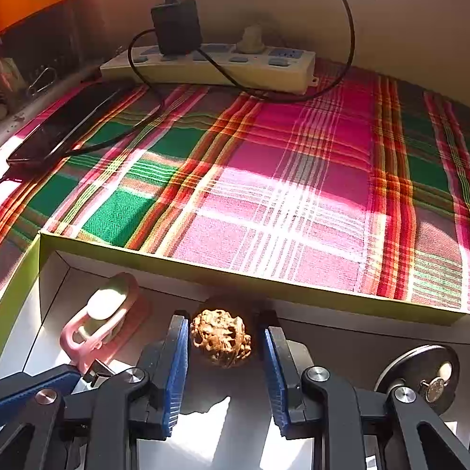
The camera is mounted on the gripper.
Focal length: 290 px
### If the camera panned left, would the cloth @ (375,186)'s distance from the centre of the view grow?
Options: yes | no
yes

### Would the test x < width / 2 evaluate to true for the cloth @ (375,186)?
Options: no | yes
no

